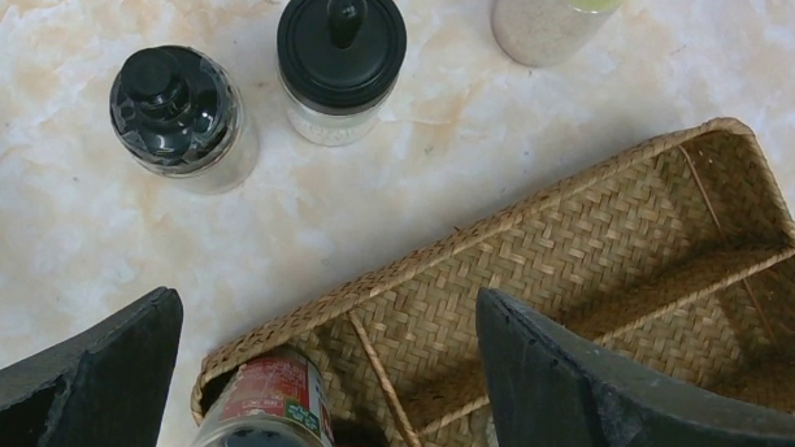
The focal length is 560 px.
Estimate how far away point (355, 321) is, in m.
0.31
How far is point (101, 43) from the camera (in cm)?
37.0
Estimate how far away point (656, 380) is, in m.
0.09
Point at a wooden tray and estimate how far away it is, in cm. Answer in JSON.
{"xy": [651, 252], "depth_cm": 37.6}
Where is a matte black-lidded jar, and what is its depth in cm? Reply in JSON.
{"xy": [342, 22], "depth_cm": 23.4}
